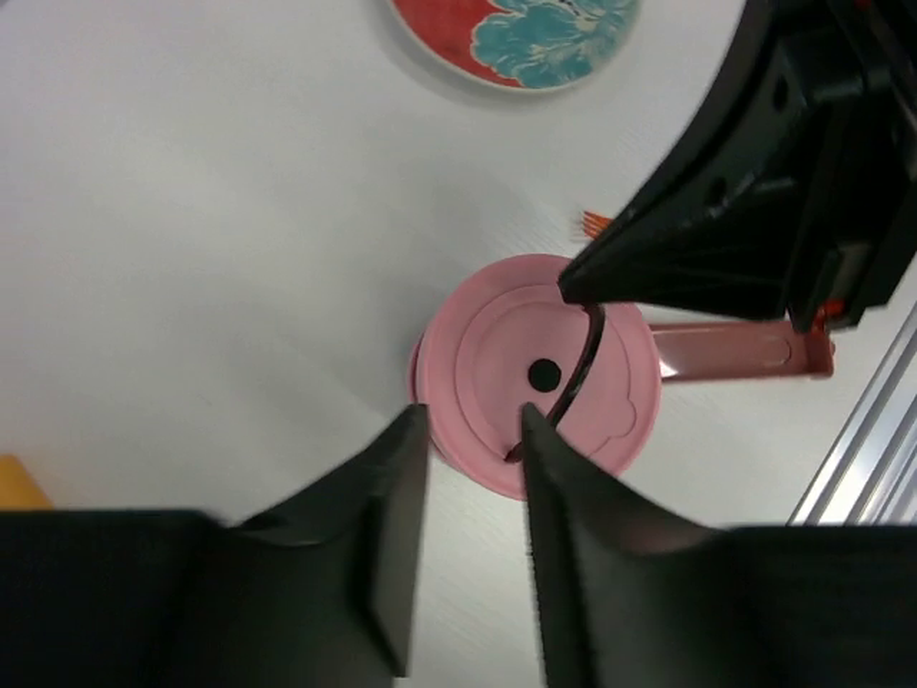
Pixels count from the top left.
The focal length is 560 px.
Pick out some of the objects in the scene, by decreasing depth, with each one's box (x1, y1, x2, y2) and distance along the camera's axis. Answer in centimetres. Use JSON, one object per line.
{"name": "red plate", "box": [391, 0, 638, 92], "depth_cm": 44.7}
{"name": "yellow object", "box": [0, 456, 53, 510], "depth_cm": 34.1}
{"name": "pink round lid", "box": [410, 255, 661, 499], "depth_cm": 27.3}

